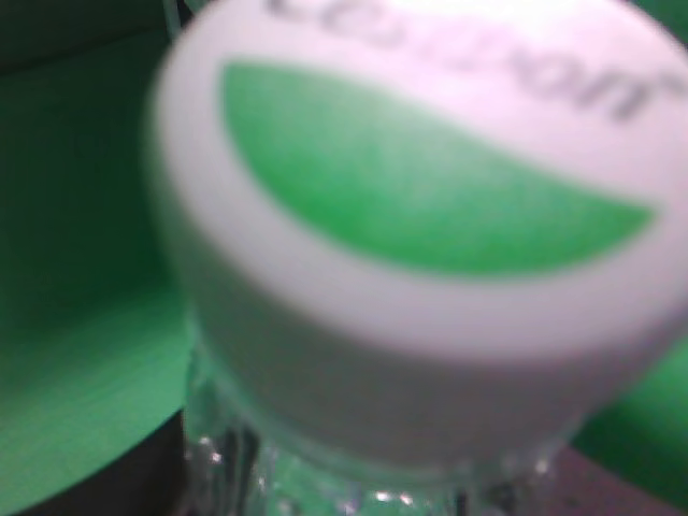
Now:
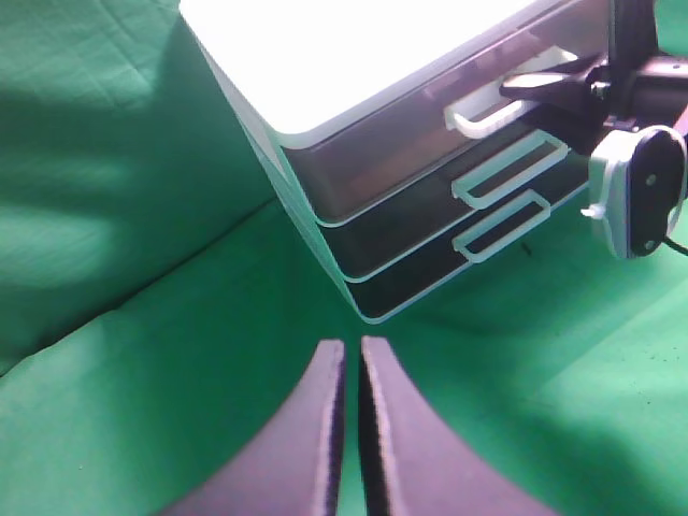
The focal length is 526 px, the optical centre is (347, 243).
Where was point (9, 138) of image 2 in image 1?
out of view
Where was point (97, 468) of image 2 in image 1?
out of view
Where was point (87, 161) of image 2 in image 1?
out of view
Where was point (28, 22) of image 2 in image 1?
out of view
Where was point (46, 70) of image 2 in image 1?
out of view
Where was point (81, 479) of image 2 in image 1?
out of view
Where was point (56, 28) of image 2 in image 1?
out of view
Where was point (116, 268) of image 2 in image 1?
out of view
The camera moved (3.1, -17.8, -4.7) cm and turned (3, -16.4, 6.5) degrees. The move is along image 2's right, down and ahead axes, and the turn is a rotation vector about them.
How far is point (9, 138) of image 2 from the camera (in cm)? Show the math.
In image 1: out of view, so can't triangulate
Estimated depth ~ 48.8 cm
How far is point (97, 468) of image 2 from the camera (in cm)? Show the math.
In image 1: out of view, so can't triangulate
Estimated depth ~ 54.8 cm
